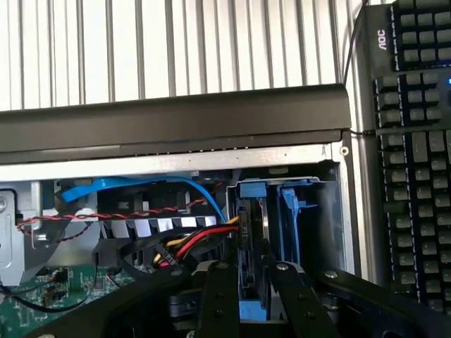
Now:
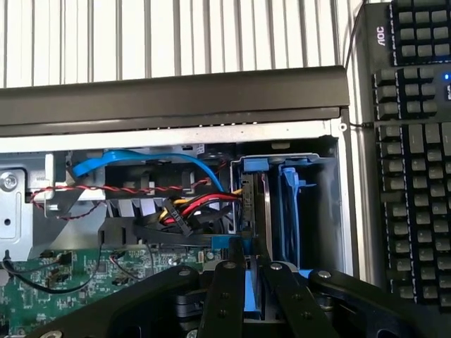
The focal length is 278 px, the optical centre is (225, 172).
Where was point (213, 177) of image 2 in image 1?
[209, 198]
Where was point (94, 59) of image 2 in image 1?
[85, 68]
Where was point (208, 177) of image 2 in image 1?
[204, 198]
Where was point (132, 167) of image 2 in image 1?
[125, 187]
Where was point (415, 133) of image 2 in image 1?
[418, 141]
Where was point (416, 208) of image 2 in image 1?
[421, 219]
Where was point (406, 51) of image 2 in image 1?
[409, 55]
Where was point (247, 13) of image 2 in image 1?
[242, 16]
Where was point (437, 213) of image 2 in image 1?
[442, 223]
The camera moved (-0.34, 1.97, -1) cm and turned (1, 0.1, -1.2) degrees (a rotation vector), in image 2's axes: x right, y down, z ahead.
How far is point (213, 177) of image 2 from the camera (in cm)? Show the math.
Same point in image 1: (209, 198)
Lens distortion: small
Corrected for the turn = (209, 198) rotated by (-1, -0.1, 1.2) degrees = (208, 203)
Shift in y = 203 - 177 = 26 px
Pixels from centre = 203 - 172 = 31 px
Depth = (focal length * move down - pixels from centre * move ahead) / shift = (278 * 1.97 - 31 * (-1)) / 26 = (547.66 - (-31)) / 26 = 578.66 / 26 = 22.3 cm
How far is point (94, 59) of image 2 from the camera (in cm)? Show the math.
Same point in image 1: (85, 68)
Lens distortion: small
Corrected for the turn = (85, 68) rotated by (-1, -0.1, 1.2) degrees = (87, 71)
Shift in y = 71 - 59 = 12 px
Pixels from centre = 71 - 172 = -101 px
Depth = (focal length * move down - pixels from centre * move ahead) / shift = (278 * 1.97 - (-101) * (-1)) / 12 = (547.66 - 101) / 12 = 446.66 / 12 = 37.2 cm
